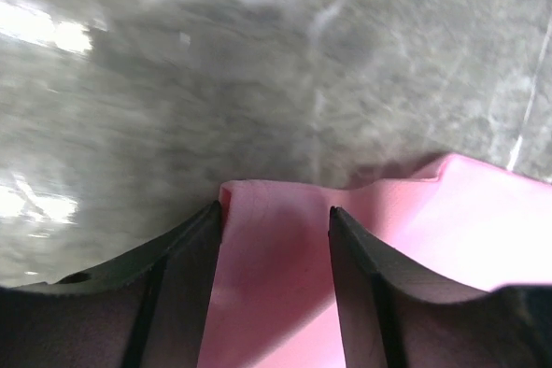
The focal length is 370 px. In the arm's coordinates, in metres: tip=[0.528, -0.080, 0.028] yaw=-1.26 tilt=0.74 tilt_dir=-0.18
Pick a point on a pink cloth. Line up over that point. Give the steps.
Pink cloth: at (483, 225)
Going straight down, the gripper lands at: (266, 205)
Error right in the image ≈ 0.134 m
Error up in the image ≈ -0.030 m
Image right, in the arm's axes = (cos(yaw), sin(yaw)) = (cos(-1.26), sin(-1.26)) = (0.306, -0.952)
Image up, in the arm's axes = (-sin(yaw), cos(yaw)) = (0.952, 0.306)
Move = error right × image right + error up × image up = 0.134 × (0.306, -0.952) + (-0.030) × (0.952, 0.306) = (0.012, -0.137) m
Goal = tip + move = (0.528, -0.080) + (0.012, -0.137) = (0.540, -0.217) m
Distance to move = √(0.012² + (-0.137)²) = 0.138 m
Lined up already (within 0.02 m)? 0.138 ≥ 0.02, so no
